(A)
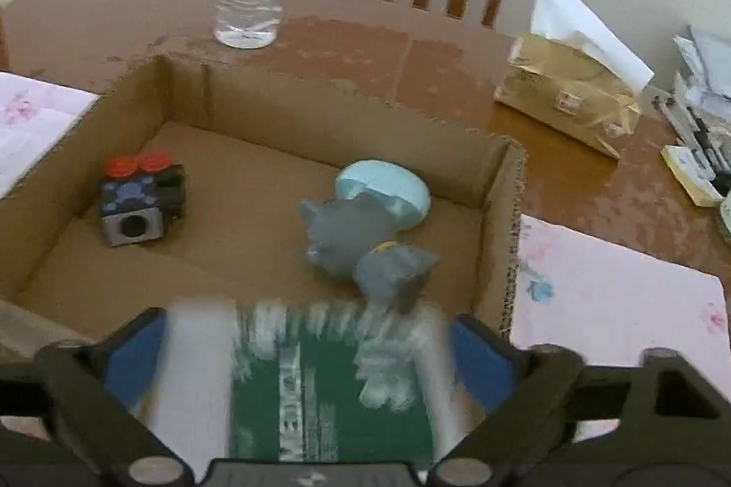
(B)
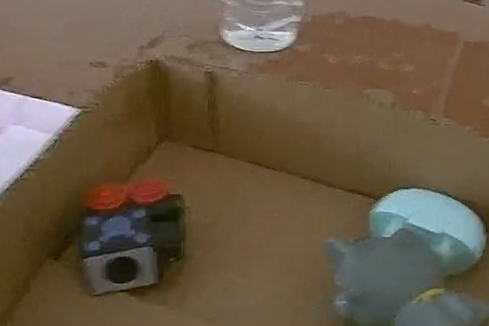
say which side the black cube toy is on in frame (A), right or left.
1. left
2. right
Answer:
1
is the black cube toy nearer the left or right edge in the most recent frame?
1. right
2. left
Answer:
2
